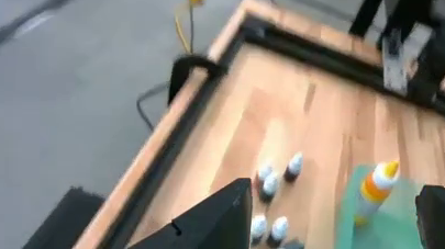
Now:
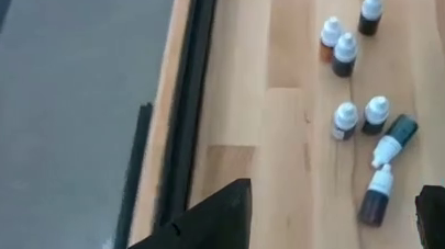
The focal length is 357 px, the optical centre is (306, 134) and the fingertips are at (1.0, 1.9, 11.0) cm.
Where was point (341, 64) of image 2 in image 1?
[265, 194]
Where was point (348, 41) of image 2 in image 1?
[274, 179]
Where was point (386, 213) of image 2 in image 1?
out of view
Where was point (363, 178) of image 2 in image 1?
out of view
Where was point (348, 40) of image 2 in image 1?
[275, 178]
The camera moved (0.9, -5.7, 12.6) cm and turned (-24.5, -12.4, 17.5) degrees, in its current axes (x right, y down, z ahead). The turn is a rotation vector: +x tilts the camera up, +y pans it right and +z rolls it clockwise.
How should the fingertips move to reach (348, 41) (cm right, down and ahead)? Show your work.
Same point in image 1: (274, 179)
Lens distortion: small
With the camera's turn undone = (274, 179) rotated by (24.5, 12.4, -17.5) degrees = (343, 20)
Shift in y = 20 - 41 = -21 px
Pixels from centre = 20 - 134 = -114 px
Depth = (focal length * move down - pixels from centre * move ahead) / shift = (357 * (-5.7) - (-114) * 12.6) / (-21) = (-2034.9 - (-1436.4)) / (-21) = -598.5 / (-21) = 28.5 cm
Right of the camera = (x - centre x) * depth / focal length = (348 - 306) * 28.5 / 357 = 3.4 cm
Down from the camera = (y - centre y) * depth / focal length = (41 - 134) * 28.5 / 357 = -7.4 cm
From the fingertips = (right, down, depth) - fingertips = (3.4, -7.4, 28.5) - (1.0, 1.9, 11.0) = (2.4, -9.3, 17.5) cm
Between the fingers? no
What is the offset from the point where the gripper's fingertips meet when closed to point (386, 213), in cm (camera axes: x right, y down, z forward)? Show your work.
Same point in image 1: out of view, so can't triangulate
Depth by eye ~ 27.5 cm
Right of the camera = (x - centre x) * depth / focal length = (386 - 306) * 27.5 / 357 = 6.2 cm
Down from the camera = (y - centre y) * depth / focal length = (213 - 134) * 27.5 / 357 = 6.1 cm
From the fingertips = (right, down, depth) - fingertips = (6.2, 6.1, 27.5) - (1.0, 1.9, 11.0) = (5.2, 4.2, 16.5) cm
Between the fingers? no
